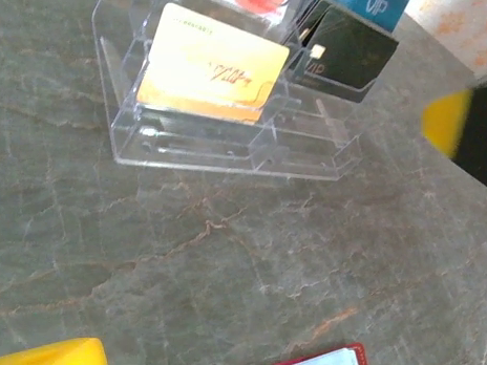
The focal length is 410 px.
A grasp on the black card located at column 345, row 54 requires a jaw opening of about 5.7cm.
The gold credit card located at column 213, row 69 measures 5.4cm across.
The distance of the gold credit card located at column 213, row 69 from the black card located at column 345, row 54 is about 11.0cm.
